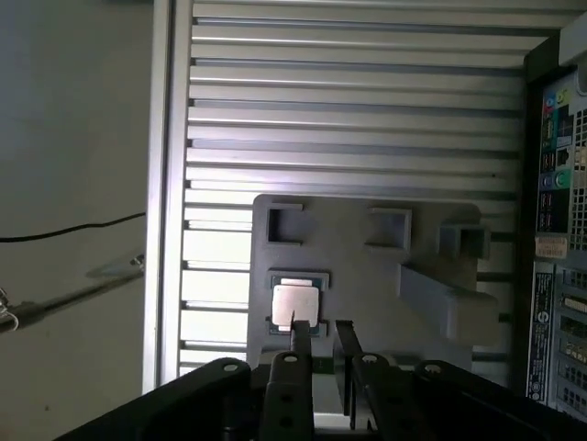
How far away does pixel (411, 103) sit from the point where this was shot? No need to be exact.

Approximately 35 centimetres

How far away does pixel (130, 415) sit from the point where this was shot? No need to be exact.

Approximately 8 centimetres

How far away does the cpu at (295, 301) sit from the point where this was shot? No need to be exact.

Approximately 33 centimetres

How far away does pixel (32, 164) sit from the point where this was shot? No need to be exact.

Approximately 120 centimetres

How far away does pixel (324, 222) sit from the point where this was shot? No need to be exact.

Approximately 35 centimetres

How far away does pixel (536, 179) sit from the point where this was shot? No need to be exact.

Approximately 33 centimetres

